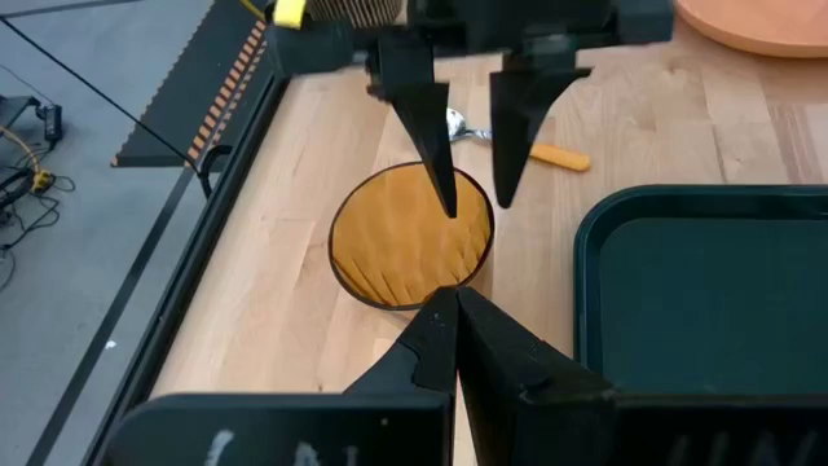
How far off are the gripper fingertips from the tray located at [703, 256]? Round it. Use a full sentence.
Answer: The distance separating the tray located at [703, 256] from the fingertips is 31 cm.
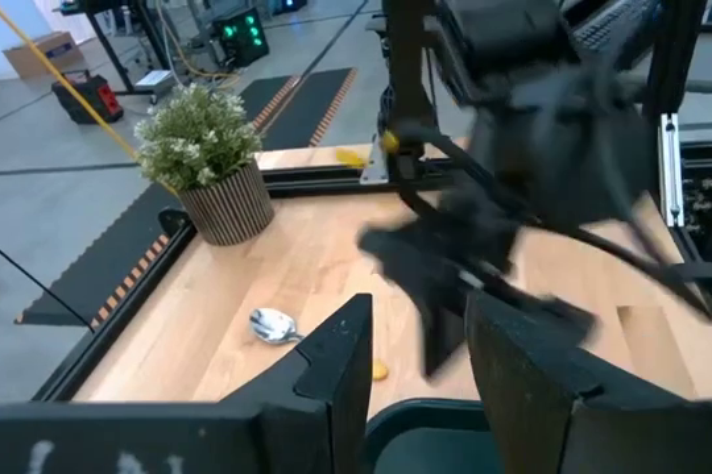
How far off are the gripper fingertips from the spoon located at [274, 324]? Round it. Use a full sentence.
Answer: The distance separating the spoon located at [274, 324] from the fingertips is 44 cm.
